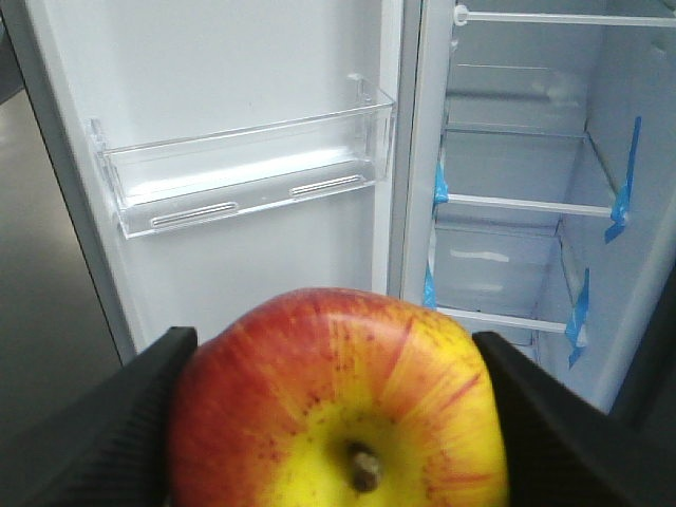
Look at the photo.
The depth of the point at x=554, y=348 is 1.175m.
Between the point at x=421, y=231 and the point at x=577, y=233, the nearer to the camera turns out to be the point at x=421, y=231.
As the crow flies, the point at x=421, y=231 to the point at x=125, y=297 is 0.432m.
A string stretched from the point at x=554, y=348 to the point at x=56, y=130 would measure 1.074m.
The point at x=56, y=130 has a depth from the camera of 0.466m.
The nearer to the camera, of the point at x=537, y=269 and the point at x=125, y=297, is the point at x=125, y=297.
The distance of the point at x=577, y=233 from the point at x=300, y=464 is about 1.126m.
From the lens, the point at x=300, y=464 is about 0.090m away.
